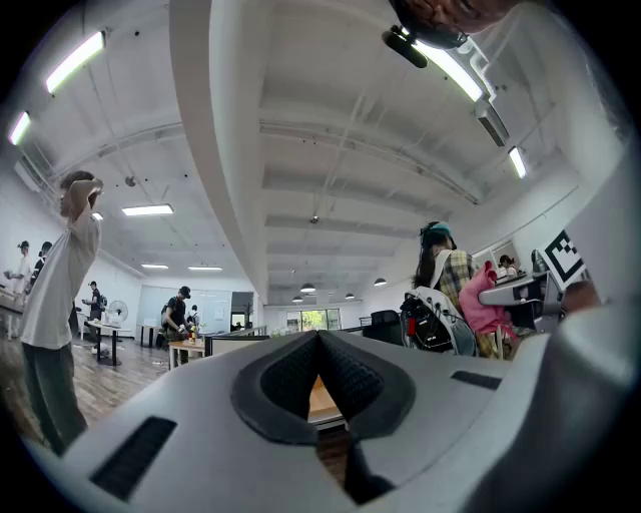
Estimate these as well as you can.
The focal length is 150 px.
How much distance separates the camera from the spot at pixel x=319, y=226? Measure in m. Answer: Approximately 4.22 meters.
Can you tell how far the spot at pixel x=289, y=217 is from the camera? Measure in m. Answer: Approximately 4.00 meters.
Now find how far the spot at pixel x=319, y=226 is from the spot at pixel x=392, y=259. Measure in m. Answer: Approximately 3.81 meters.
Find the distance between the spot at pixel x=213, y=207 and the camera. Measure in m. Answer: Approximately 1.23 meters.
